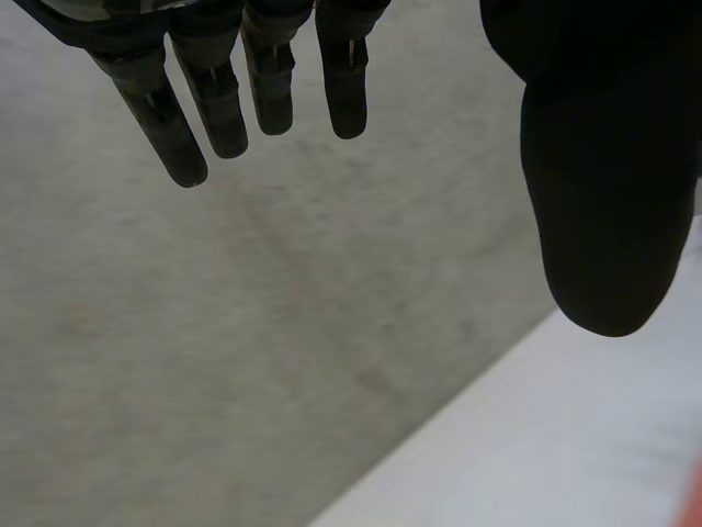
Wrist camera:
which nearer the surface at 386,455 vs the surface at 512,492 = The surface at 512,492.
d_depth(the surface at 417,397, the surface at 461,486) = 215 millimetres.
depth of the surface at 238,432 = 589 millimetres.
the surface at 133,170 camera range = 611 millimetres.
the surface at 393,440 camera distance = 642 millimetres.
